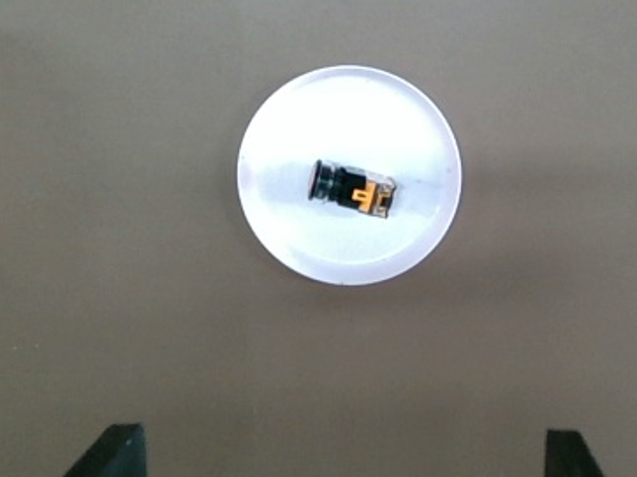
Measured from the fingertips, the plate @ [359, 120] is forty-three centimetres away.
